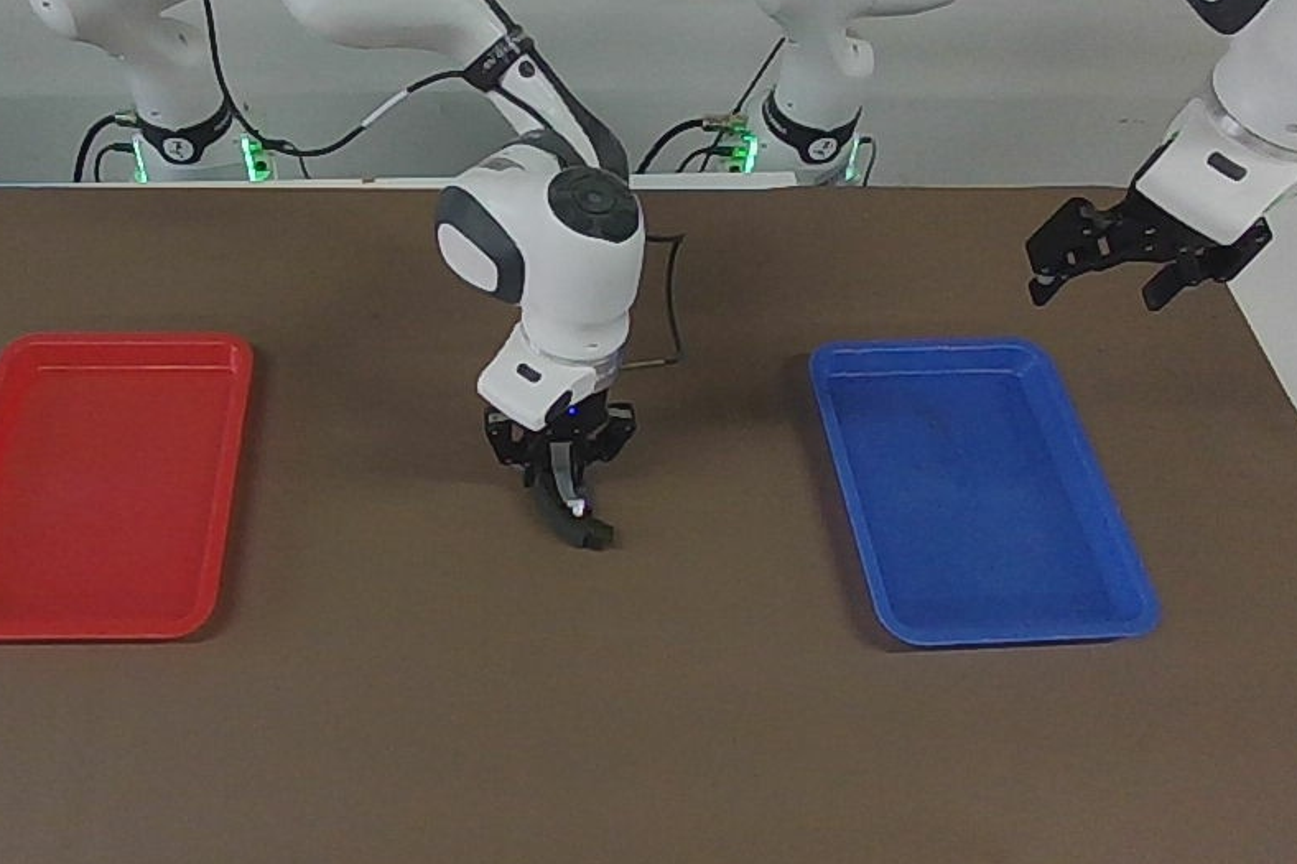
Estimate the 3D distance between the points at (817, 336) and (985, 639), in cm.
35.7
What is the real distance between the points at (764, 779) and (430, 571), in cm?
34.1
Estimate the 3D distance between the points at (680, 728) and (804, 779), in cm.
10.8
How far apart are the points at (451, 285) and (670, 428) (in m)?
0.30
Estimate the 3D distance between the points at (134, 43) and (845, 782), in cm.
104.9
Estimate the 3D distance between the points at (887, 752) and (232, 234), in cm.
87.4
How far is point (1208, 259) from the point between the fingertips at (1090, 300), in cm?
8.1
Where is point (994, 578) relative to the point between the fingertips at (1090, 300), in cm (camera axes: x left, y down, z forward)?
-0.1, 24.9, 15.7
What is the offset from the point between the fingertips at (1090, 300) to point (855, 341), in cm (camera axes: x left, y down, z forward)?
8.6, 2.1, 28.5
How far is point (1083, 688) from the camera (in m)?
0.89
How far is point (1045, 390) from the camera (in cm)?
106.2
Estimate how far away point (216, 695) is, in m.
0.88
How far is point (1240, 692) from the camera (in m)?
0.90
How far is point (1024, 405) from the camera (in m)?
1.06
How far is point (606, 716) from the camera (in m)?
0.87
